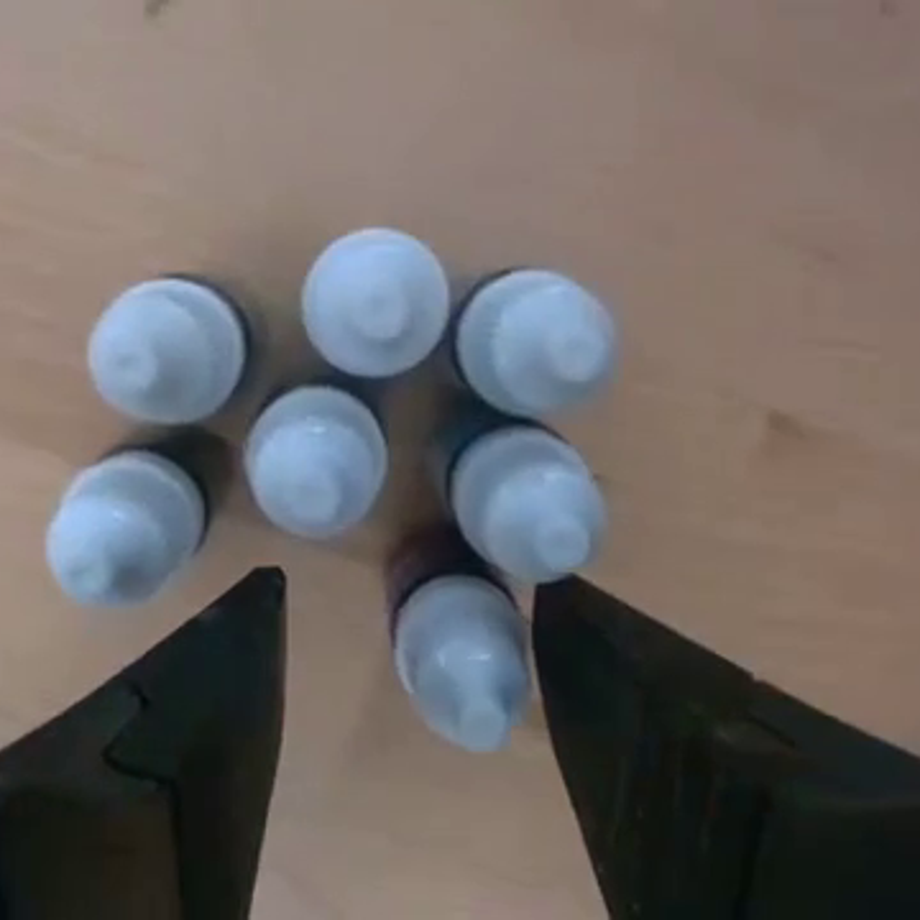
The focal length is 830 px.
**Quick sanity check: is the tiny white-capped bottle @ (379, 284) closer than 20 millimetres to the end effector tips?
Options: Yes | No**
No

